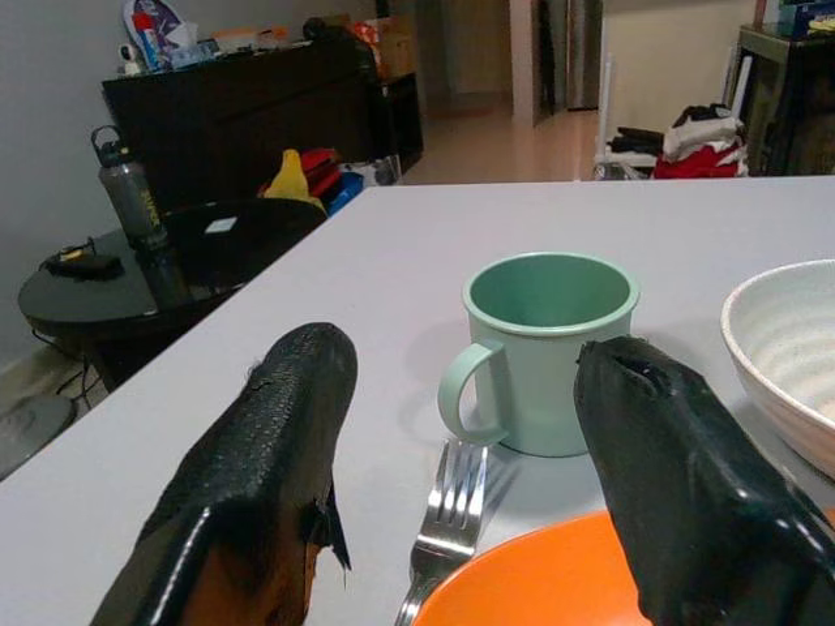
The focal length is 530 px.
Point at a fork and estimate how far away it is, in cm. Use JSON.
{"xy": [445, 544], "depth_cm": 23.4}
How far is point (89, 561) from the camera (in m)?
0.257
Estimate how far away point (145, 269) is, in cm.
123.6
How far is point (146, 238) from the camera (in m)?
1.328
